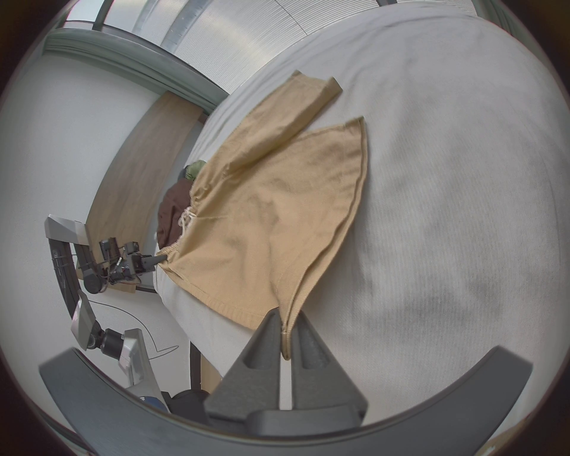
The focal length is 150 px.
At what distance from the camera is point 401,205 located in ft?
0.346

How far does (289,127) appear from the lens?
0.211 metres

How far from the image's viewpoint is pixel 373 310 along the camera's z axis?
0.097 meters

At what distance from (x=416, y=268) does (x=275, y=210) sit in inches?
5.89

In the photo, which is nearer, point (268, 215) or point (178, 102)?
point (268, 215)

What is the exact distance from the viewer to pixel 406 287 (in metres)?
0.087

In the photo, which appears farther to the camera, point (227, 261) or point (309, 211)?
point (227, 261)

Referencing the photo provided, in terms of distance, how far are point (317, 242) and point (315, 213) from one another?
36 mm

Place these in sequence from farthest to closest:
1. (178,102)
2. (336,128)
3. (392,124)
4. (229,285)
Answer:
(178,102)
(229,285)
(336,128)
(392,124)

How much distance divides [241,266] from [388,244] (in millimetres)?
169

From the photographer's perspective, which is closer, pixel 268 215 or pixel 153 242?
pixel 268 215

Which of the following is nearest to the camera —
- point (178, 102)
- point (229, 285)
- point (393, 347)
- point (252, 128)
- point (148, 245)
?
point (393, 347)

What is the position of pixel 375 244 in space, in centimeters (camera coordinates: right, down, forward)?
(7.4, 1.3, 11.2)

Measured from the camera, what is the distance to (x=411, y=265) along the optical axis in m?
0.090

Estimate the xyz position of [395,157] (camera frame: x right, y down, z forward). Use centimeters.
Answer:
(10.4, -6.6, 11.6)

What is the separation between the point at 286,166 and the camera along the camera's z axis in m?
0.200

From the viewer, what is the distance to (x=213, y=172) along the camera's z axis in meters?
0.335

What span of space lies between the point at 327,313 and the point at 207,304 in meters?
0.180

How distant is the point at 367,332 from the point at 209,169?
1.398 feet

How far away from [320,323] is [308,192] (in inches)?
5.09

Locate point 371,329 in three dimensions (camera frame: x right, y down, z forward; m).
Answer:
(0.066, 0.076, 0.093)

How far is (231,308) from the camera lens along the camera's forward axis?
175mm

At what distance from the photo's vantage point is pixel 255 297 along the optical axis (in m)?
0.161
